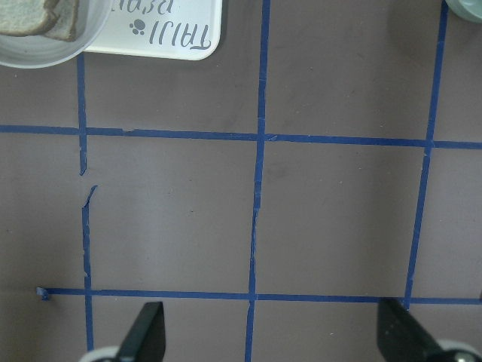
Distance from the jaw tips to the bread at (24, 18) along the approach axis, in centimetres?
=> ~19.9 cm
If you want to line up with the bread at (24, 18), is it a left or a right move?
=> Left
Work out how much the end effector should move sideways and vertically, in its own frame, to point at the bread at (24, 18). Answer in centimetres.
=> Left: 22.4 cm / up: 19.4 cm
